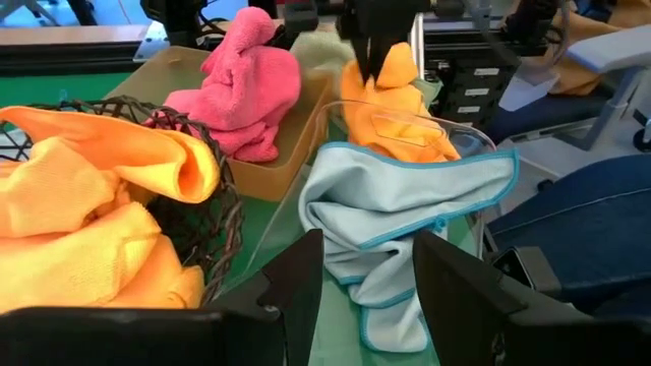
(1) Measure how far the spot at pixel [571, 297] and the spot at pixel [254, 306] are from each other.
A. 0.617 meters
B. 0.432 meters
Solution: A
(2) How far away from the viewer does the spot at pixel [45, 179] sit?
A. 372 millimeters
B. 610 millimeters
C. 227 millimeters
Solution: C
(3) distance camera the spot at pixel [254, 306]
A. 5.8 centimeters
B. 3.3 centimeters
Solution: A
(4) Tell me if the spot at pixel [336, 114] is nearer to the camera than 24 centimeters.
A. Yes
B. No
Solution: B
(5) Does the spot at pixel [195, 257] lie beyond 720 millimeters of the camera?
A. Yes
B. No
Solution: B
